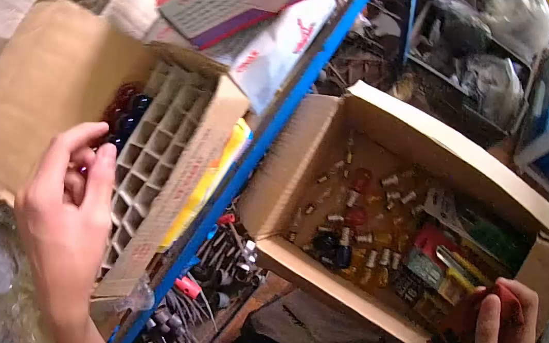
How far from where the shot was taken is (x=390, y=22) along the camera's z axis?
105.2cm

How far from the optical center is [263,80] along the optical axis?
13.21 inches

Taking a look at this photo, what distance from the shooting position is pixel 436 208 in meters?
0.35

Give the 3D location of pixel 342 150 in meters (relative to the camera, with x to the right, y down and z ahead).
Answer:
(0.093, -0.029, 0.428)

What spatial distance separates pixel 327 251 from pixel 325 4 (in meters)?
0.32

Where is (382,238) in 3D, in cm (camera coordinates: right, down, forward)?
(14.7, 8.6, 40.0)

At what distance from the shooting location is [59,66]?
284 millimetres

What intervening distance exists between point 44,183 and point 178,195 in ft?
0.44

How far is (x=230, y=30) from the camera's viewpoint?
29.6 centimetres

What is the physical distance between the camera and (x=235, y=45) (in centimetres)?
30.8

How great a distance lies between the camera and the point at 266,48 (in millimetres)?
303

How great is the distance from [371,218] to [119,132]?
32.7 cm

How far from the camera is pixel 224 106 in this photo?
278 millimetres

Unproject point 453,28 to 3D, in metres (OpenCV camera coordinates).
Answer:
(0.613, -0.478, 0.853)

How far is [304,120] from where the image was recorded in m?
0.37
